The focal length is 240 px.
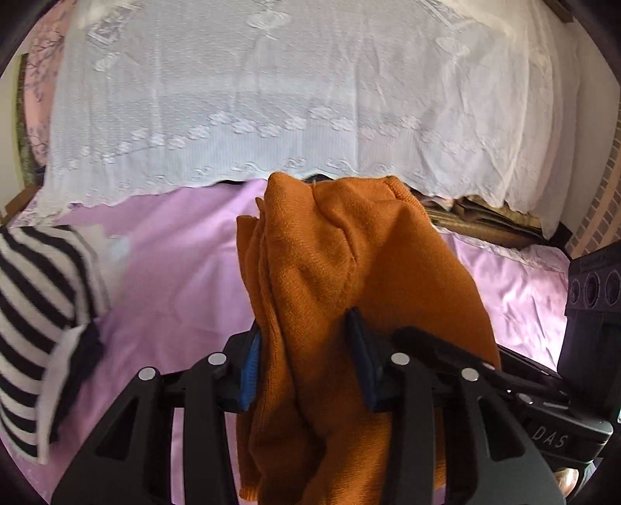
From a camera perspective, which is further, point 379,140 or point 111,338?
point 379,140

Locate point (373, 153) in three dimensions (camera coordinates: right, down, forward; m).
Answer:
(0.161, -0.250, 0.536)

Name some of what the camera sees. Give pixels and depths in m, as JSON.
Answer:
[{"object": "lilac sheet", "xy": [163, 280], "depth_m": 0.301}, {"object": "orange garment", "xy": [330, 272], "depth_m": 0.113}]

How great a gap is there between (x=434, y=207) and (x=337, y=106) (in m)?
0.389

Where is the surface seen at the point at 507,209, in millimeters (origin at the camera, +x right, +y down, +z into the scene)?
(638, -147, 557)

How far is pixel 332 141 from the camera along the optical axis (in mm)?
523

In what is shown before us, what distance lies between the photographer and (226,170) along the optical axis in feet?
1.722

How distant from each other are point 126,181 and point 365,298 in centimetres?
64.6

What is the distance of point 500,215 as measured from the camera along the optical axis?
0.577 metres

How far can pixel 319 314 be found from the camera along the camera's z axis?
0.107m

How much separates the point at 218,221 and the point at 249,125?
9.85 inches

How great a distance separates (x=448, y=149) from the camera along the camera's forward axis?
483 mm

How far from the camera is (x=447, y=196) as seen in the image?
21.85 inches

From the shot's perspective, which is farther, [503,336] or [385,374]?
[503,336]

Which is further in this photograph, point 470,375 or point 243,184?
point 243,184

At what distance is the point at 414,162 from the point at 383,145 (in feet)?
0.299

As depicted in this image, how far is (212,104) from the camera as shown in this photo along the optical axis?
43.6cm

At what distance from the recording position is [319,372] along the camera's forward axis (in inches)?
3.95
